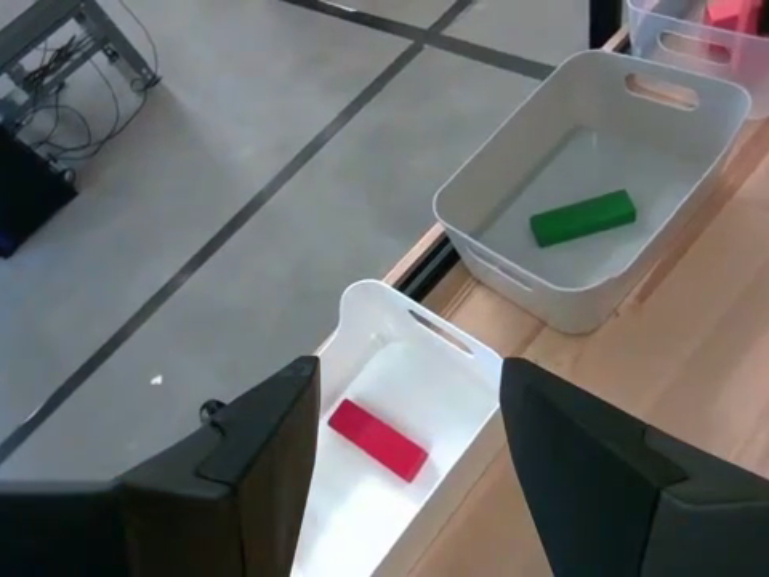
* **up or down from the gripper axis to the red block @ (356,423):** down
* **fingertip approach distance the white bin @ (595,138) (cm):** 37.6
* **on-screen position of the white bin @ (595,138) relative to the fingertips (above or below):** above
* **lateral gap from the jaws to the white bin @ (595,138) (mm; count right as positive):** 184
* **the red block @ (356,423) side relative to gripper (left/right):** left
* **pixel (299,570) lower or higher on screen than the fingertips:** lower
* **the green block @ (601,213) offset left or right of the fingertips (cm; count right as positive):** 16.8
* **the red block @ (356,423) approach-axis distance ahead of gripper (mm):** 236
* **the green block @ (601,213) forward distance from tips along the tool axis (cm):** 30.4
